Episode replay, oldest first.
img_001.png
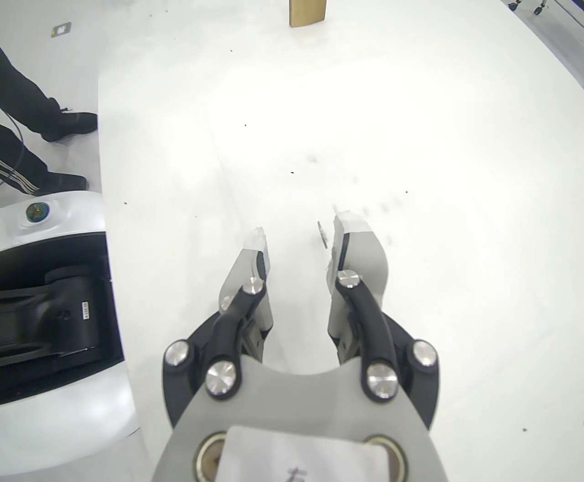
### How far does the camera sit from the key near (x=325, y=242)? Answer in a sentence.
Measured from the camera, the key near (x=325, y=242) is 6.8 inches away.

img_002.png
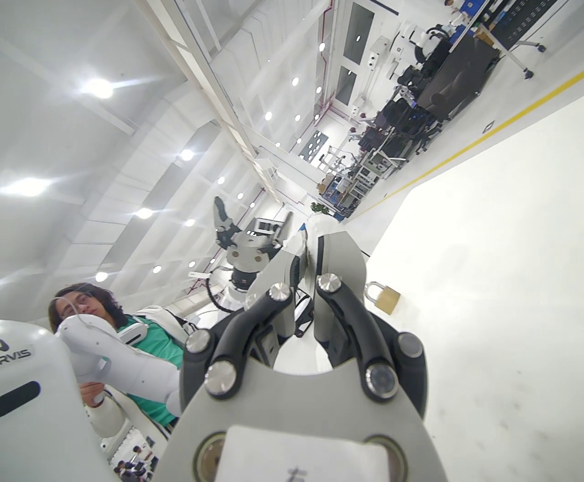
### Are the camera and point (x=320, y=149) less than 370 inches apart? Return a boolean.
true

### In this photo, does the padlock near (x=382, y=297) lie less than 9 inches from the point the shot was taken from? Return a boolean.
false

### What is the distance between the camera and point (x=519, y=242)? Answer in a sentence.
The depth of point (x=519, y=242) is 8.9 inches.

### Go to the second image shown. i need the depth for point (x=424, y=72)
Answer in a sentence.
Looking through the camera, point (x=424, y=72) is about 132.1 inches away.

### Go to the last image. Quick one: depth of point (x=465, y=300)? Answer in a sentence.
The photo places point (x=465, y=300) at a depth of 9.8 inches.

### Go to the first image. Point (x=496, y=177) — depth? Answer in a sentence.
The distance from the camera to point (x=496, y=177) is 7.8 inches.

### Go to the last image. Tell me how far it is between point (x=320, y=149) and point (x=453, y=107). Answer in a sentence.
The direct distance between point (x=320, y=149) and point (x=453, y=107) works out to 146.6 inches.

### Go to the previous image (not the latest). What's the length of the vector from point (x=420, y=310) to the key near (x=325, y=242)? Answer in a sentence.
The distance separating point (x=420, y=310) and the key near (x=325, y=242) is roughly 3.4 inches.

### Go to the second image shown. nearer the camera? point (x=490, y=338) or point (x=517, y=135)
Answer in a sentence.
Of point (x=490, y=338) and point (x=517, y=135), nearest the camera position is point (x=490, y=338).

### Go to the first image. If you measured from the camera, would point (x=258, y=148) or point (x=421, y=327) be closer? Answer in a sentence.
Out of point (x=258, y=148) and point (x=421, y=327), closest to the camera is point (x=421, y=327).

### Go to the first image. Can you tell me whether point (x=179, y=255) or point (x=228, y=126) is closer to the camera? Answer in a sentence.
Comparing point (x=179, y=255) with point (x=228, y=126), the nearer to the camera is point (x=179, y=255).

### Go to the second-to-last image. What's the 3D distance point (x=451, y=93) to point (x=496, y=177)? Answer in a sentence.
The direct distance between point (x=451, y=93) and point (x=496, y=177) works out to 4.2 inches.

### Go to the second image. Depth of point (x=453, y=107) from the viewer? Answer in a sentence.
The distance from the camera to point (x=453, y=107) comes out to 127.8 inches.

